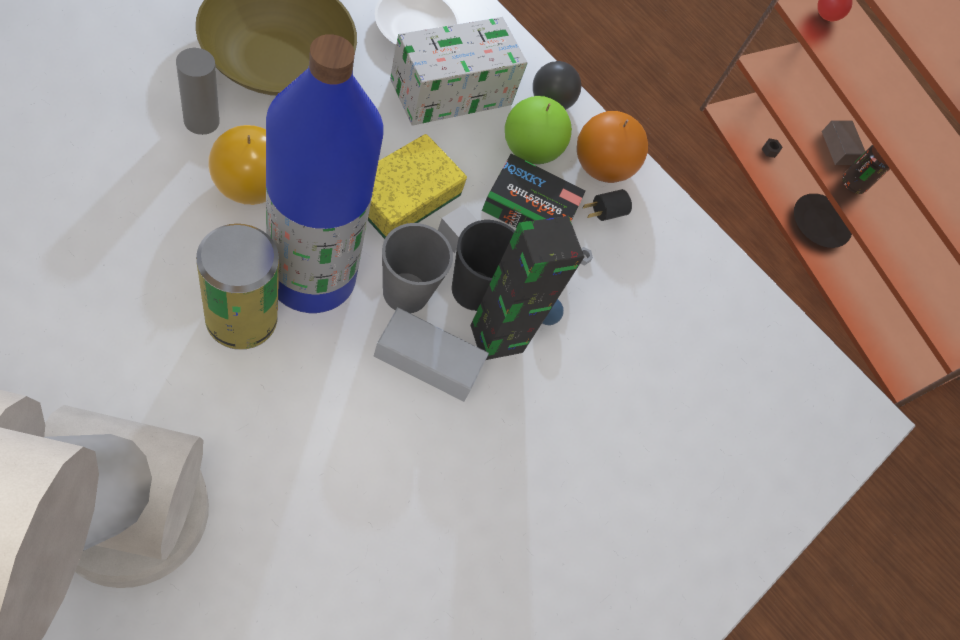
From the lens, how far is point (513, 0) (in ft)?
6.914

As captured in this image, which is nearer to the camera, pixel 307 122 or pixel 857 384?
pixel 307 122

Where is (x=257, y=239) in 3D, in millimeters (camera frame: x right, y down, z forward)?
(-186, -67, 721)

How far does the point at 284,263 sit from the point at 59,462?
0.432 metres

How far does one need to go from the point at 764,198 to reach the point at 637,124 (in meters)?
1.146

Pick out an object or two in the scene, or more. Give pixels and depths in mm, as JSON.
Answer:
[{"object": "ball", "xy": [558, 83], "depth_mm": 970}, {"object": "block", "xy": [430, 354], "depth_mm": 806}]

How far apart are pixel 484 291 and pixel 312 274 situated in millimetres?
165

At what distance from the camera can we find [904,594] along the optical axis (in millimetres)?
1634

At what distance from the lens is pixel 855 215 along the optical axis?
1789mm

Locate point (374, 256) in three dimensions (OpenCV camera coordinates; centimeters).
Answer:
(-10.8, -6.5, 87.9)

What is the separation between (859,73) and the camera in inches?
68.26

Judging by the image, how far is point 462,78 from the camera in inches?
36.30

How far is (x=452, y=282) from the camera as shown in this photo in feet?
2.849

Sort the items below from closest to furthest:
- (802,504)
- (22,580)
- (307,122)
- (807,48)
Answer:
(22,580) < (307,122) < (802,504) < (807,48)

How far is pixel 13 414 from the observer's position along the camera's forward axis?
1.300ft

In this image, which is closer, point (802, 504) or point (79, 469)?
point (79, 469)

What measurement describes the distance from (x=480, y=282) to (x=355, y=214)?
154mm

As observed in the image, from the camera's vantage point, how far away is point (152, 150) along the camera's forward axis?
2.878 feet
